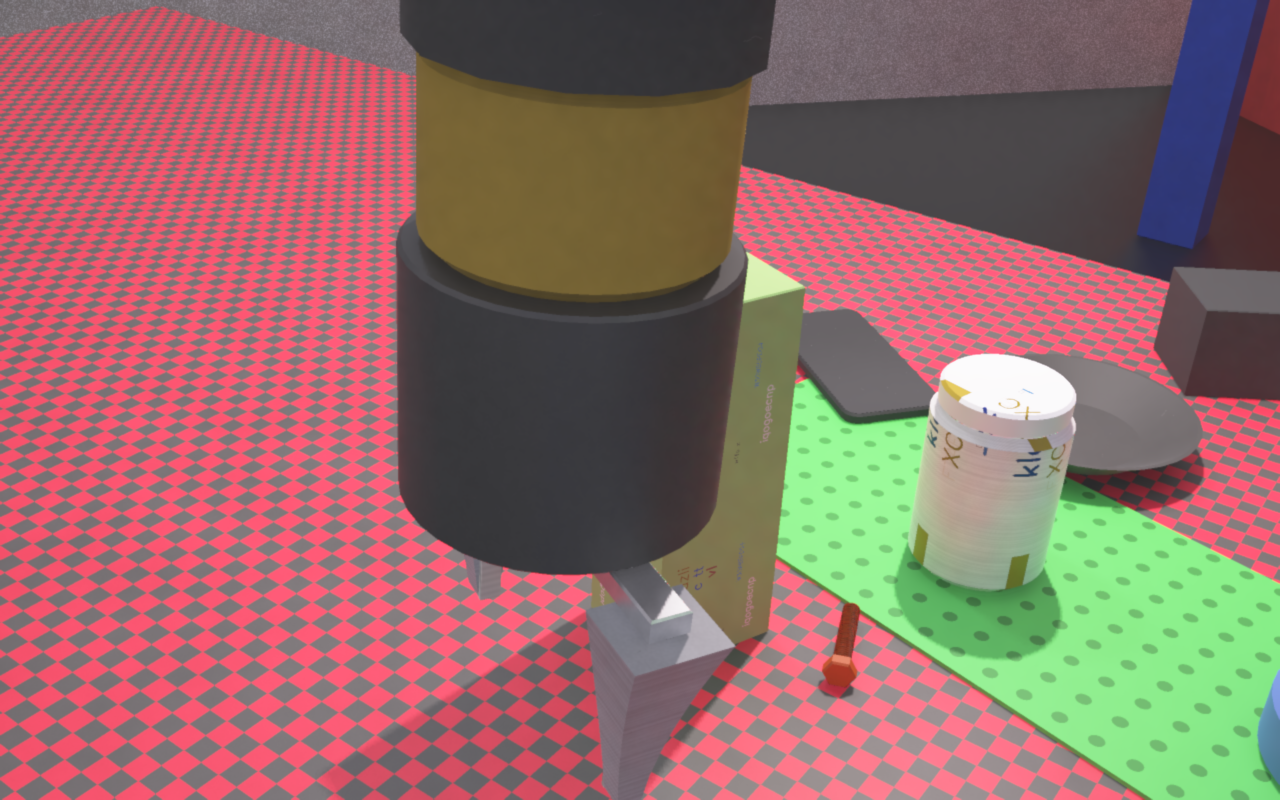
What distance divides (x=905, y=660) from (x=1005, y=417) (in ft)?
0.459

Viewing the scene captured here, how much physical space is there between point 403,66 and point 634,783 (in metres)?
3.698

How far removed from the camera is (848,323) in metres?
1.049

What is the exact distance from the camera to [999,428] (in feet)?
2.347

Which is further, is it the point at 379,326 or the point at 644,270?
the point at 379,326

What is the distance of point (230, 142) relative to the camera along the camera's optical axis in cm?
139.1

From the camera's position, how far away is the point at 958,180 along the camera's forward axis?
3.619 m

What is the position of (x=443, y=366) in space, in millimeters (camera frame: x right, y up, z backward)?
(-38, 7, -261)

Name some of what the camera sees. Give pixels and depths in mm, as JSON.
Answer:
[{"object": "phone", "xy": [859, 369], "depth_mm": 983}]

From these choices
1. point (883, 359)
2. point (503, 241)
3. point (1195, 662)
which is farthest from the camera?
point (883, 359)

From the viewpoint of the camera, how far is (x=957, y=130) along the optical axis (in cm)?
399.8

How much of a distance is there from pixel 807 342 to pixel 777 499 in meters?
0.346

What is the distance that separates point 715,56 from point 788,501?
62.7 cm

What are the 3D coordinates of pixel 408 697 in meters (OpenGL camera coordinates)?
(-0.117, -0.150, -0.679)

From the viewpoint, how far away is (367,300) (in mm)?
1077

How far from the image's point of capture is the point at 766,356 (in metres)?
0.639

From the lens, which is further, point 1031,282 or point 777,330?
point 1031,282

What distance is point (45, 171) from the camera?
4.259ft
